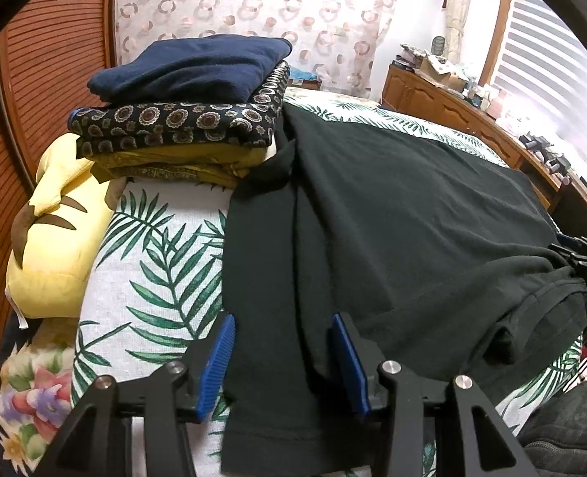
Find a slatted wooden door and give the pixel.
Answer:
[40,61]

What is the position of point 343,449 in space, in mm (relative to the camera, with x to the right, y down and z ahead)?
(24, 95, 83)

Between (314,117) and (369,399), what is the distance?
26.6cm

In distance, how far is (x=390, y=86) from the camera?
185.7 centimetres

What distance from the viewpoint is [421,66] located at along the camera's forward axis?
56.39 inches

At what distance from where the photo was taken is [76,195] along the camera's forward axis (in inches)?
11.09

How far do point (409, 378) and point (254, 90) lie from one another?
0.207 metres

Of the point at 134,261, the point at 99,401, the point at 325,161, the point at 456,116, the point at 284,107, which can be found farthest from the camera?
the point at 456,116

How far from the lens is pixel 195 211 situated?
6.64 inches

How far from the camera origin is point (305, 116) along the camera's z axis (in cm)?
24.6

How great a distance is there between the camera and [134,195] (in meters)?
0.169

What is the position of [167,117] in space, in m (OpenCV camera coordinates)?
(-0.084, -0.083, 0.141)

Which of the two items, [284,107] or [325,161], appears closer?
[325,161]

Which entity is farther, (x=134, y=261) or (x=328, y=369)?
(x=134, y=261)

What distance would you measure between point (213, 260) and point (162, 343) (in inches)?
2.30

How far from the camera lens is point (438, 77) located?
1.318m

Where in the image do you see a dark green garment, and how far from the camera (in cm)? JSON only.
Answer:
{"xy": [391, 210], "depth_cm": 18.1}

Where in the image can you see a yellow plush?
(57, 234)

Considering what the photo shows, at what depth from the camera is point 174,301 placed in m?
0.126

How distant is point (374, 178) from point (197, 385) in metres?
0.195
